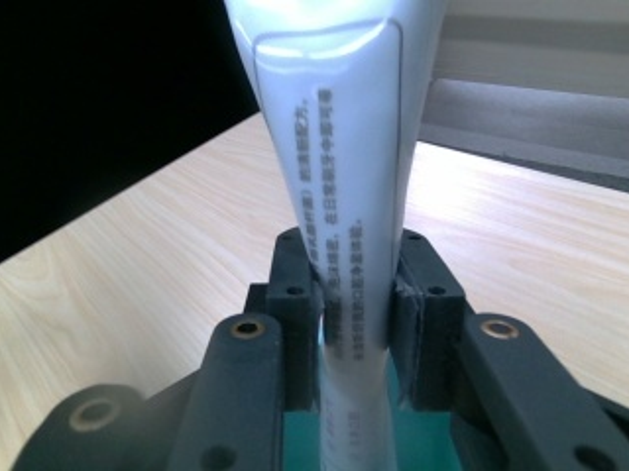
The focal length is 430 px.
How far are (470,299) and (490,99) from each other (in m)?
1.330

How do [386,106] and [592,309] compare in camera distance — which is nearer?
[386,106]

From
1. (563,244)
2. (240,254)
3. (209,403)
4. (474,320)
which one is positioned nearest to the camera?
(209,403)

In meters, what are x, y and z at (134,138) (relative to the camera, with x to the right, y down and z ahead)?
(-0.345, -0.187, 0.813)

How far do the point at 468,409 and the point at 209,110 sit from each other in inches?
35.15

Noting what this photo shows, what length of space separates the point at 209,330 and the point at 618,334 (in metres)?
0.251

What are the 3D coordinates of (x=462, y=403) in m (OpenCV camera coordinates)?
(0.026, 0.030, 0.076)

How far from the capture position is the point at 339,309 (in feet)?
0.293

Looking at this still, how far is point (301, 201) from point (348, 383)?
4.6 cm

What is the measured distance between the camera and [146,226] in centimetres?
42.0

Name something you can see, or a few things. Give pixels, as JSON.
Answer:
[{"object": "mug", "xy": [307, 442]}]

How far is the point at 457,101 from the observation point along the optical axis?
4.965 ft

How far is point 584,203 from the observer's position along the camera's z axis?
1.048 feet

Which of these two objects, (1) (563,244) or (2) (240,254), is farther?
(2) (240,254)

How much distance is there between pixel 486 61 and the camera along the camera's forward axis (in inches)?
51.73

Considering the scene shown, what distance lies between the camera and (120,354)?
301 mm

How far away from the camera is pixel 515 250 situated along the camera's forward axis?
0.976 feet

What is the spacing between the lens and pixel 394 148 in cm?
7.3
